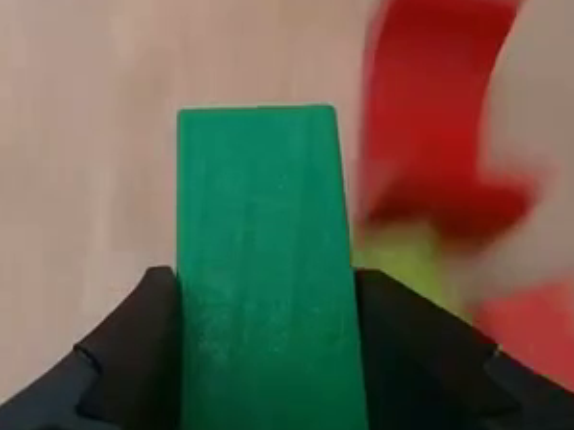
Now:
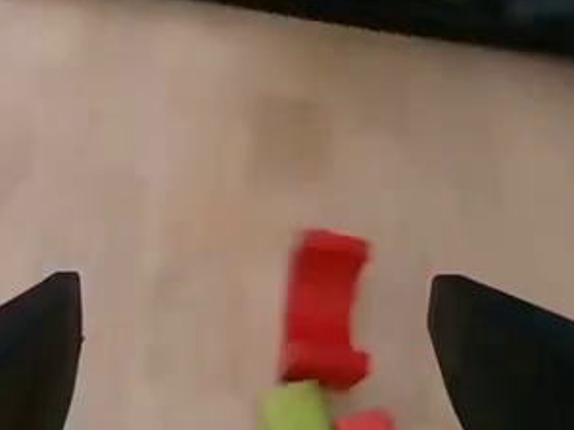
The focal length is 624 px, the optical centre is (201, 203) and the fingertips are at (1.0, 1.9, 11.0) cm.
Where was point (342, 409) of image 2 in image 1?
[481, 276]
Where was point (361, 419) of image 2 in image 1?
[523, 299]
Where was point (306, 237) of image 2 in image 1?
out of view
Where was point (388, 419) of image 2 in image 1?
[572, 294]
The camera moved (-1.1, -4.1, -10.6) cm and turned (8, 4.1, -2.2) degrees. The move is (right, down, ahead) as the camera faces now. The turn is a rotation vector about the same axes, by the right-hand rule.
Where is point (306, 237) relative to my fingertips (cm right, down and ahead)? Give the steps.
Match in image 1: out of view, so can't triangulate
Depth by eye ≈ 27.9 cm
Right of the camera = (x - centre x) · depth / focal length = (306 - 201) · 27.9 / 624 = 4.7 cm
Down from the camera = (y - centre y) · depth / focal length = (237 - 203) · 27.9 / 624 = 1.5 cm
From the fingertips = (right, down, depth) - fingertips = (4.7, 1.5, 27.9) - (1.0, 1.9, 11.0) = (3.7, -0.4, 16.9) cm
Would closing now pinch that exact spot? no
